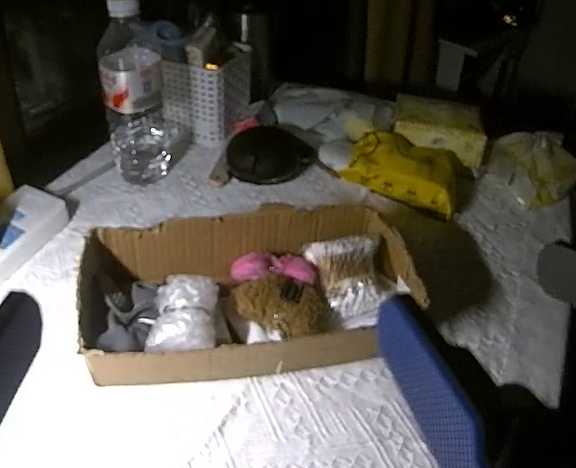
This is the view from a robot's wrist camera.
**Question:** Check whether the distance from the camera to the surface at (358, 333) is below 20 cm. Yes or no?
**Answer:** no

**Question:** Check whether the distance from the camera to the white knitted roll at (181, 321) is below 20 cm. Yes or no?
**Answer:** no

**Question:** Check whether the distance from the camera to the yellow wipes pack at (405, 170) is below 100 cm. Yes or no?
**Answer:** yes

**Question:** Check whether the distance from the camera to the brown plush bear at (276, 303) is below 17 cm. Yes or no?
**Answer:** no

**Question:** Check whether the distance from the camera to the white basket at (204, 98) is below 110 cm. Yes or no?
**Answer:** yes

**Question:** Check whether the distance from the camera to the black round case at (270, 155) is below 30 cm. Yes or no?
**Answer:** no

